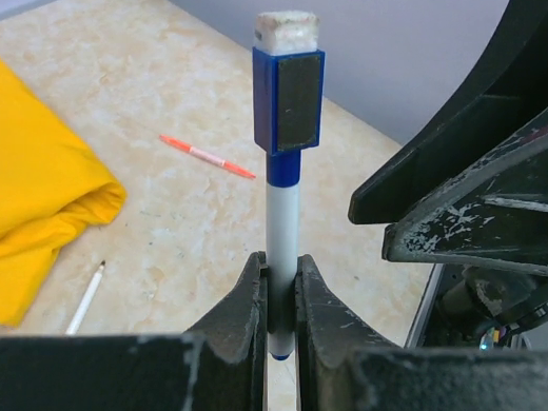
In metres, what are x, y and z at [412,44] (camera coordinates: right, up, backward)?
(0.214, 0.248, -0.631)

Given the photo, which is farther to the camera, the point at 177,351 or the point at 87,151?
the point at 87,151

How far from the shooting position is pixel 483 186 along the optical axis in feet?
0.41

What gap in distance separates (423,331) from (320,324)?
1.485 feet

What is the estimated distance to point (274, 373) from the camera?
0.41m

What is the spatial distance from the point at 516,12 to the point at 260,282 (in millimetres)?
145

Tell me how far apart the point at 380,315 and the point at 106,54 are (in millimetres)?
536

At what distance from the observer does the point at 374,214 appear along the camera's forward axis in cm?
15.8

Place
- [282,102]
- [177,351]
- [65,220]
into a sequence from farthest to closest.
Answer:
[65,220] > [282,102] > [177,351]

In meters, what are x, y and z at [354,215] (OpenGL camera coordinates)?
(0.031, -0.004, -0.156)

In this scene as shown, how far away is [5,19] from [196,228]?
43.5cm

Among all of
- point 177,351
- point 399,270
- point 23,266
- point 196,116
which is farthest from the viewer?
point 196,116

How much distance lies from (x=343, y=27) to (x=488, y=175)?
0.61 meters

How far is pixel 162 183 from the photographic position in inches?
20.15

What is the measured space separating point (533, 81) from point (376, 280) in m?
0.39

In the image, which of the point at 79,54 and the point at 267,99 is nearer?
the point at 267,99

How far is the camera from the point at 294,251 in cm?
11.8

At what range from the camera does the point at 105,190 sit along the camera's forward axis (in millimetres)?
442

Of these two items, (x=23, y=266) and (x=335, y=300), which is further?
(x=23, y=266)

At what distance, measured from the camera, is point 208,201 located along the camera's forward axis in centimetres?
51.4

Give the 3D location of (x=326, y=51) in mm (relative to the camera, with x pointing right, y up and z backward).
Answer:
(90, 265, -707)

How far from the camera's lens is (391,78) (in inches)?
26.77

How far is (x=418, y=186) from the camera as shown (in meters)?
0.16
